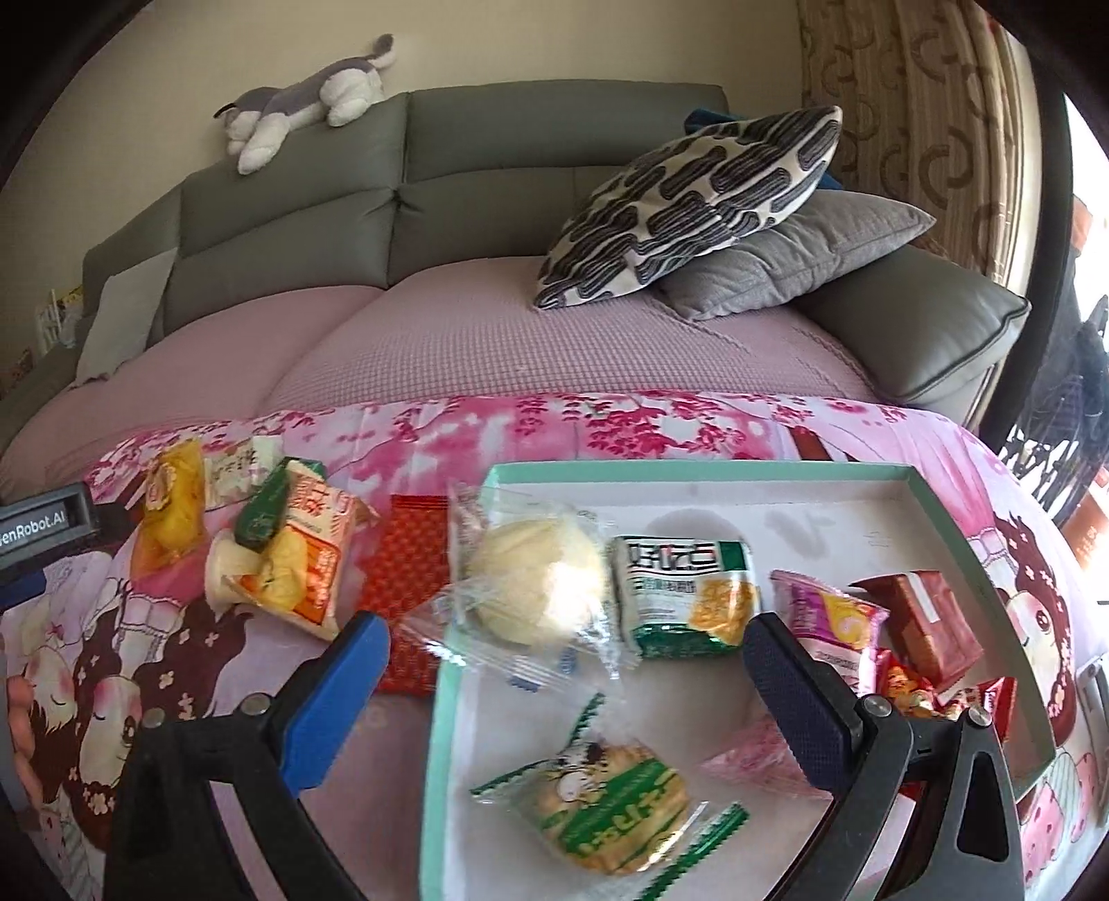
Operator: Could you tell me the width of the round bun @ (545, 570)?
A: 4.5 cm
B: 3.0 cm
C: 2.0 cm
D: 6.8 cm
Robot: A: 4.5 cm
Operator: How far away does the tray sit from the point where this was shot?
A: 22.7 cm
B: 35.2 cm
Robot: A: 22.7 cm
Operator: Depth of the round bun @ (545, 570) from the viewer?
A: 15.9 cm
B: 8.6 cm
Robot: A: 15.9 cm
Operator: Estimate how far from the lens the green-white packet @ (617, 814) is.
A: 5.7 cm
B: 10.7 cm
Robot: B: 10.7 cm
